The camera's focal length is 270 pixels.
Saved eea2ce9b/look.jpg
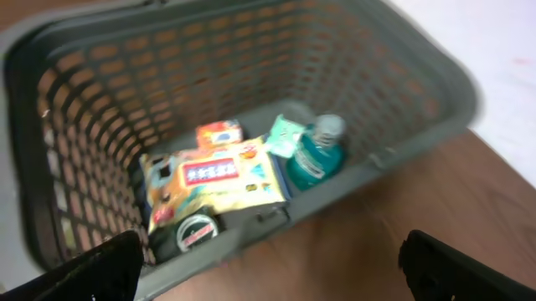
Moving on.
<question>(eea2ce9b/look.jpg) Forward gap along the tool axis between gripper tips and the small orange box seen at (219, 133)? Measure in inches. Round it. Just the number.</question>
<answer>14</answer>
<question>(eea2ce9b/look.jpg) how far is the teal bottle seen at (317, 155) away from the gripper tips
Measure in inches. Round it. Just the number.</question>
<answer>11</answer>
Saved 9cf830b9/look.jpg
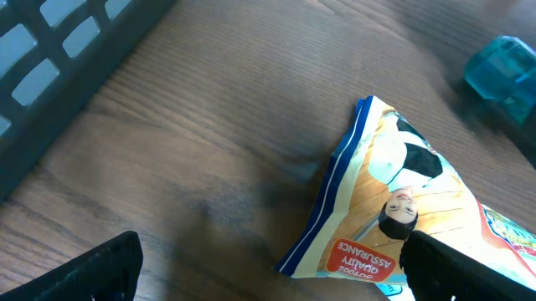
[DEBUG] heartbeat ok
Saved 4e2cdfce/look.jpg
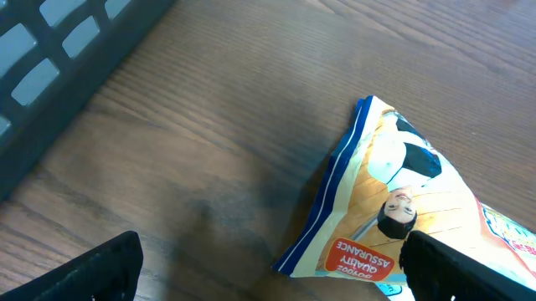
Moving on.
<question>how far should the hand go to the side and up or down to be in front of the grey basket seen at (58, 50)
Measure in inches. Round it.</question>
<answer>5 to the left, 2 up</answer>
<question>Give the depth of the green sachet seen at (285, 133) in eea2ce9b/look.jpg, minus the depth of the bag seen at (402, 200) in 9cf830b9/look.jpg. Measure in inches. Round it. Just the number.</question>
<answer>14</answer>
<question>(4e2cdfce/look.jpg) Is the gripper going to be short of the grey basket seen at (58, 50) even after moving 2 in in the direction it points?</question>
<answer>Yes.</answer>
